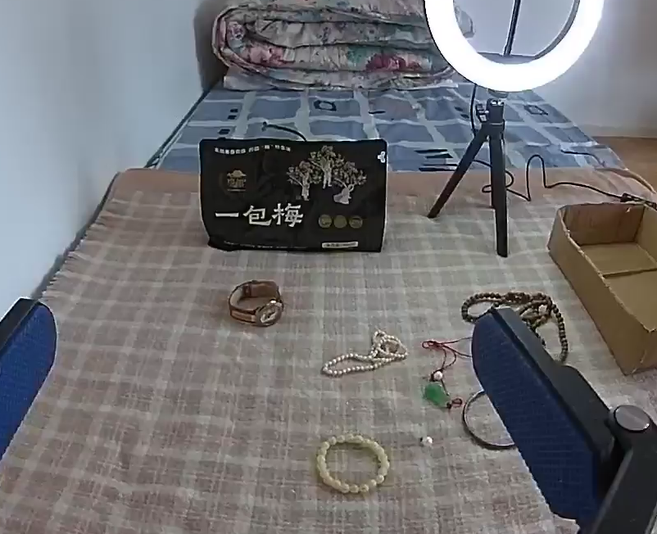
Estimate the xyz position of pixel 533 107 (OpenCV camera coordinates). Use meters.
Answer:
(0.590, -0.417, 1.292)

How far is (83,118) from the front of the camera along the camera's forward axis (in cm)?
66.4

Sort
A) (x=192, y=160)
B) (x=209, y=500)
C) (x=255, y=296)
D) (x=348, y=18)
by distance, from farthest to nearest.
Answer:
(x=348, y=18) > (x=192, y=160) > (x=255, y=296) > (x=209, y=500)

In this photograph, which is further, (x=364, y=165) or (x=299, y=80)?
(x=299, y=80)

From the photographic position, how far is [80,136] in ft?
2.177

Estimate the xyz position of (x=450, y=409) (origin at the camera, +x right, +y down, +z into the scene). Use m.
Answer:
(0.115, 0.134, 0.449)

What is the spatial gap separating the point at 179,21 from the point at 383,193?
0.803 m

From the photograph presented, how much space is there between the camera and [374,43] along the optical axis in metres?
1.315

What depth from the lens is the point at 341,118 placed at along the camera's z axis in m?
1.159

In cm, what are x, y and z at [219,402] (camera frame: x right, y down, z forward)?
(-9.6, 12.9, 45.2)

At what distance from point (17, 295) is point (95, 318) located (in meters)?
0.110

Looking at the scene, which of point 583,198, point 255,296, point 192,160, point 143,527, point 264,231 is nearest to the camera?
point 143,527

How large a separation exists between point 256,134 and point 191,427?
78.1cm

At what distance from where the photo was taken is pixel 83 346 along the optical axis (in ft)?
1.603

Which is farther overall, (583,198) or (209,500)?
(583,198)

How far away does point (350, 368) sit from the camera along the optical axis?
0.497 metres

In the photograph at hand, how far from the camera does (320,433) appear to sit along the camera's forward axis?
0.430 meters

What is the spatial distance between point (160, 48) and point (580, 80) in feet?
5.609

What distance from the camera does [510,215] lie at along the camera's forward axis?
2.448 feet

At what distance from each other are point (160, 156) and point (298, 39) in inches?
22.46

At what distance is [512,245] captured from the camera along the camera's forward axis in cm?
67.7

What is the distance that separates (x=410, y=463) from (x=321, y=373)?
0.131 metres
